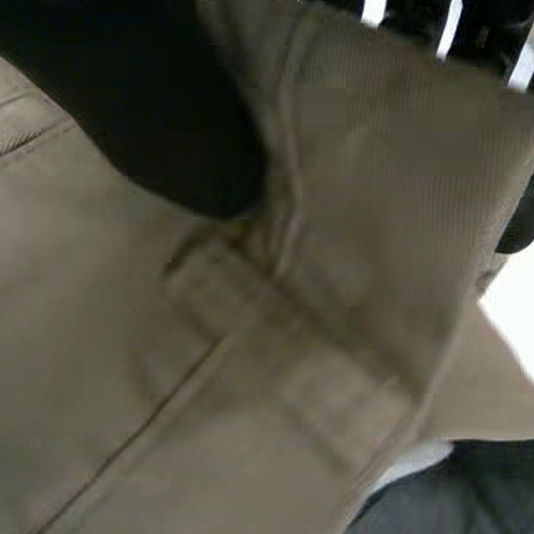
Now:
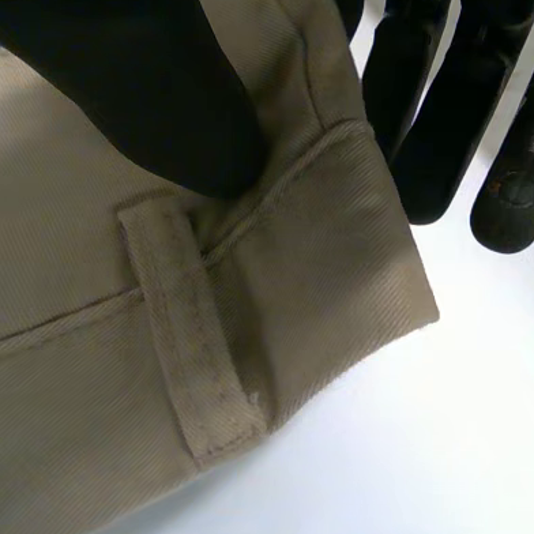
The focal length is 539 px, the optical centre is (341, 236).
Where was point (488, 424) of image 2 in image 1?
out of view
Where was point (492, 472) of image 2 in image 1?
out of view
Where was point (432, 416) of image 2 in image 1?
out of view
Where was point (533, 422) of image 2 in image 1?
out of view
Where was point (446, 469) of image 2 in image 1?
out of view
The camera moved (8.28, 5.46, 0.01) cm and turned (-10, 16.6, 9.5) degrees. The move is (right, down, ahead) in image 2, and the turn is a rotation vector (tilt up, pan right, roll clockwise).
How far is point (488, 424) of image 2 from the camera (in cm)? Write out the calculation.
Match in image 1: out of view, so can't triangulate
Depth ≈ 36.5 cm
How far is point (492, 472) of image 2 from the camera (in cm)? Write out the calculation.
Match in image 1: out of view, so can't triangulate
Depth ≈ 34.8 cm
